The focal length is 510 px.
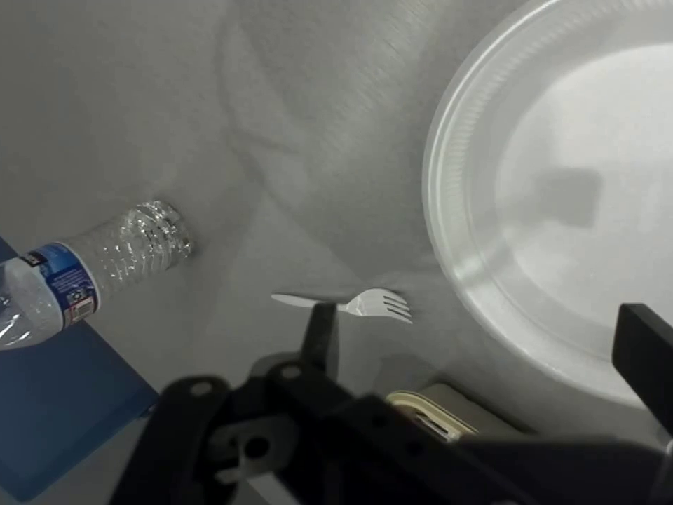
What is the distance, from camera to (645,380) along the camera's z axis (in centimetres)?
13.5

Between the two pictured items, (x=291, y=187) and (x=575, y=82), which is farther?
(x=291, y=187)

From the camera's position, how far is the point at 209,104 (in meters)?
0.39

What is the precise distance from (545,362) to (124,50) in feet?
1.24

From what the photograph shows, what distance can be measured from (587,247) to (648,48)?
103 millimetres

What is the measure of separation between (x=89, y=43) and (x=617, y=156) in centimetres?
39.8

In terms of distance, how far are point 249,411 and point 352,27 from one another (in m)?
0.24

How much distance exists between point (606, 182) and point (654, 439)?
0.18 metres

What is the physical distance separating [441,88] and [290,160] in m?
0.13

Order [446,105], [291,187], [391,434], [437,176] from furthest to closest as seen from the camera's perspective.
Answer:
[291,187]
[437,176]
[446,105]
[391,434]

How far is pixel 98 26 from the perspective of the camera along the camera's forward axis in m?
0.41

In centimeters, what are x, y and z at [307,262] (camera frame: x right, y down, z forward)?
(-2.3, 0.8, 40.8)

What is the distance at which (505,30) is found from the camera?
23.4cm

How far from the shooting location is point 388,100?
302mm

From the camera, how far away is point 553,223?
276 mm

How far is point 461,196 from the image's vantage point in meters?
0.29

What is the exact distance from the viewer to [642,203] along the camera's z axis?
246 mm

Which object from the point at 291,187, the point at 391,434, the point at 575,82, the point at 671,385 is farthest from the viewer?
the point at 291,187

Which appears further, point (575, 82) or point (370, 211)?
point (370, 211)

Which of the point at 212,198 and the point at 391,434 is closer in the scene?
the point at 391,434

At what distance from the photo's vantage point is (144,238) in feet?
1.49

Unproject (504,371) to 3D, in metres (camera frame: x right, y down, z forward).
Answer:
(0.117, 0.083, 0.351)

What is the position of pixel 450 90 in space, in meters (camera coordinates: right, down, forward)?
(0.059, -0.083, 0.262)
